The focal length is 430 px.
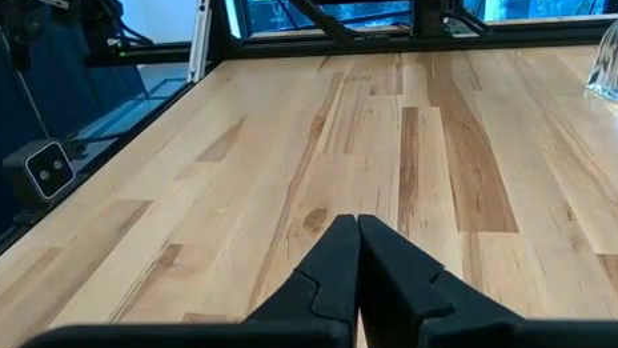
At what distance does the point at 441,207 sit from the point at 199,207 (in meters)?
0.207

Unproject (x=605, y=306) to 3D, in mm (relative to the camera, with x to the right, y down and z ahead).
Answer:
(176, 78, 252)

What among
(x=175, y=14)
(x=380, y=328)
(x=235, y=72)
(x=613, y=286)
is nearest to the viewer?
(x=380, y=328)

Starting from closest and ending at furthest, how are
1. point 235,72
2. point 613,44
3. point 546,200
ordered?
point 546,200, point 613,44, point 235,72

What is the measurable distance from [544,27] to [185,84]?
59.1 cm

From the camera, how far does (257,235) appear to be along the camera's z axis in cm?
34.2

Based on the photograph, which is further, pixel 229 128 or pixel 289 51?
pixel 289 51

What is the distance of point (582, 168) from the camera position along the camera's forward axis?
1.222 feet

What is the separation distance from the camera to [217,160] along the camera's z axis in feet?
1.488

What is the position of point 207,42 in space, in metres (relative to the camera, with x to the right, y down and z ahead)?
(-0.172, -0.223, 0.724)

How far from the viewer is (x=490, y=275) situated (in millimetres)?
282

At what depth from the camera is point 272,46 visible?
0.753 m

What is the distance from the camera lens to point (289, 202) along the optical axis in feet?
1.235

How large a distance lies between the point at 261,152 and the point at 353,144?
0.097m

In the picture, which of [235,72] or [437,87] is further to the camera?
[235,72]

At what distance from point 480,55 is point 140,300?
590 millimetres

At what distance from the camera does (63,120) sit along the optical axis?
262.6cm

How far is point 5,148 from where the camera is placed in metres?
2.277

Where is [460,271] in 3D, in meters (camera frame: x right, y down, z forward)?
(0.101, 0.065, 0.288)

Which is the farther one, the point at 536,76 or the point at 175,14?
the point at 175,14

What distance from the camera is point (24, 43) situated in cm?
63.9

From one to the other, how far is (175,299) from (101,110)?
300.5cm

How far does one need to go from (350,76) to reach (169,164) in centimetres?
30.1
